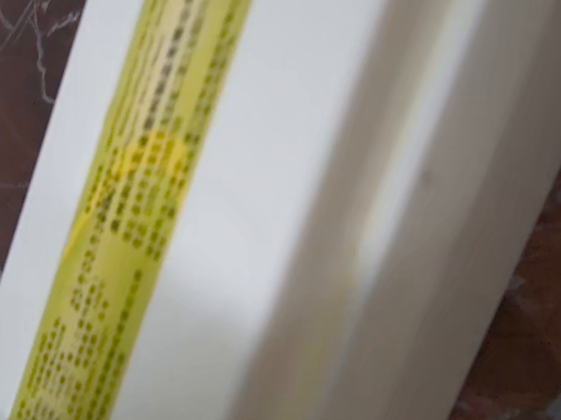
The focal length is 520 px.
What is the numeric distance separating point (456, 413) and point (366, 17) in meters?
0.107

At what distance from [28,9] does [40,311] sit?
26.1 centimetres

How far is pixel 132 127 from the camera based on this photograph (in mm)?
95

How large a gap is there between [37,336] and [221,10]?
68 millimetres

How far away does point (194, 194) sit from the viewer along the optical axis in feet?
0.270

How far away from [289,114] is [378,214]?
0.062 ft

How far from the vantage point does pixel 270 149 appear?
0.077 metres

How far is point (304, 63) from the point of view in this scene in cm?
7.7

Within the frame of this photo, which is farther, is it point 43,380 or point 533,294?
point 533,294

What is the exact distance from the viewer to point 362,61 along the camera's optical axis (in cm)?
7.4

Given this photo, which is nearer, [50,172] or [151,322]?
[151,322]

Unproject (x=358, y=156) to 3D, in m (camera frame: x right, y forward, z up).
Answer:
(0.010, 0.077, 0.007)

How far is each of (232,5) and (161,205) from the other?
0.106 ft

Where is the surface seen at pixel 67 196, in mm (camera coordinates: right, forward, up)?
(-44, 103, 3)

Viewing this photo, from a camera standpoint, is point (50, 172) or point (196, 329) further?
point (50, 172)

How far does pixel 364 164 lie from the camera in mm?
78

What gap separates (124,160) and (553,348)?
10.9cm

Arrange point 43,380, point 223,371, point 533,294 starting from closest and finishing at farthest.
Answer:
point 223,371 < point 43,380 < point 533,294

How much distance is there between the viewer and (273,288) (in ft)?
0.239

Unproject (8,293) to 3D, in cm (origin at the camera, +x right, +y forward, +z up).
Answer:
(-6.2, 10.9, -1.8)

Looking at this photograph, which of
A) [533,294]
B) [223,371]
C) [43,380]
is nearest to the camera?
[223,371]

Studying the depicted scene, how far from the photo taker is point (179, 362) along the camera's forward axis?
0.077 metres

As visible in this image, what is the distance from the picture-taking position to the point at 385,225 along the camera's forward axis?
0.081m
